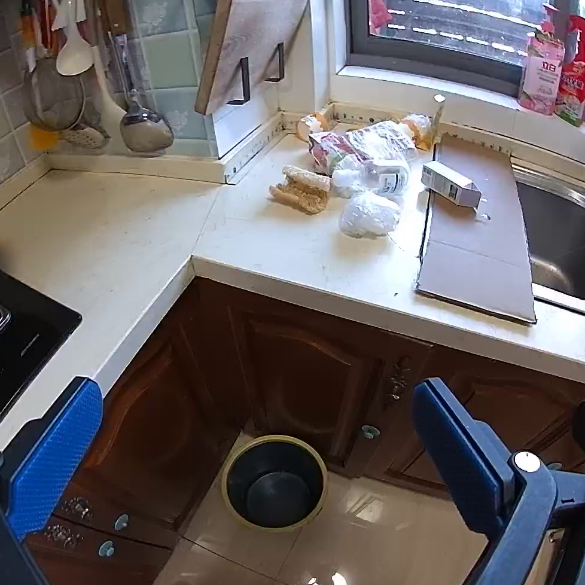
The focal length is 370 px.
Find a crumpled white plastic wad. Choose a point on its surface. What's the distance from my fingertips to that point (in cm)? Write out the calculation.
Where the fingertips would meet: pixel (250, 373), depth ≈ 13.1 cm
Crumpled white plastic wad: pixel (368, 213), depth ≈ 47.1 cm
Forward = object depth − fingertip depth = 47.1 − 13.1 = 34.0 cm
Right of the fingertips ≈ 15.7 cm
Down from the fingertips ≈ -11.9 cm
Total distance = √(forward² + right² + down²) = √(34.0² + 15.7² + (-11.9)²) = 39.3 cm
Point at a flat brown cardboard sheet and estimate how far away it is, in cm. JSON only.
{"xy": [476, 255], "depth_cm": 43.8}
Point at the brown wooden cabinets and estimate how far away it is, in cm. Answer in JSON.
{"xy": [302, 362], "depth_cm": 58.3}
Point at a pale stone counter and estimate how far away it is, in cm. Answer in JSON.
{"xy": [111, 237], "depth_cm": 56.5}
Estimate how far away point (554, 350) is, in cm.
32.4
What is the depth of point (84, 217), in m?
0.619
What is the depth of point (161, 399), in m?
0.571
